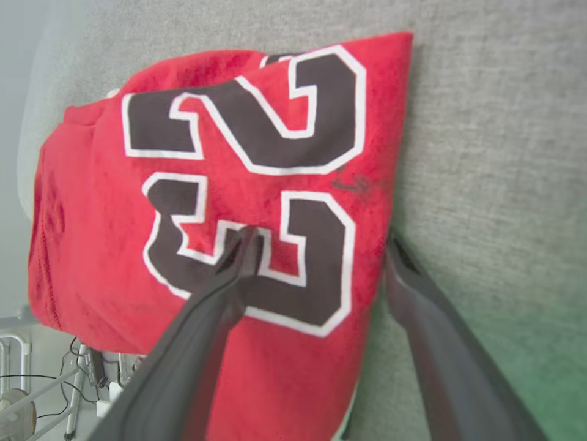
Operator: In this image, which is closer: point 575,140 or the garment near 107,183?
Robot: Point 575,140 is in front.
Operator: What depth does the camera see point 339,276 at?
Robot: Point 339,276 sits about 3.7 inches away.
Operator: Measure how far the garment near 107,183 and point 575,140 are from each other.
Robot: Roughly 6.8 inches.
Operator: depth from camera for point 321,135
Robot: About 3.6 inches from the camera.
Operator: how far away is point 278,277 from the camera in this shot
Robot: Roughly 4.0 inches from the viewpoint.
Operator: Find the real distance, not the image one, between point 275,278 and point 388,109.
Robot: About 2.6 inches apart.
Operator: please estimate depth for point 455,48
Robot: Its depth is about 3.2 inches.
